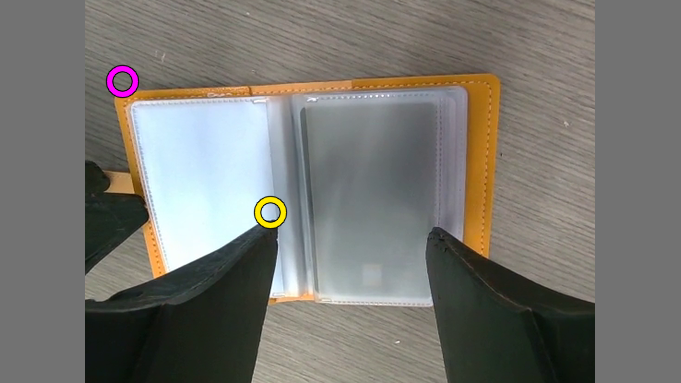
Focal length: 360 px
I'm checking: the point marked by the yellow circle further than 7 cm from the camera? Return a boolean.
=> True
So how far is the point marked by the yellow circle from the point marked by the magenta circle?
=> Approximately 9.4 cm.
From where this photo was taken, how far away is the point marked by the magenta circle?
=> Approximately 17.2 cm.
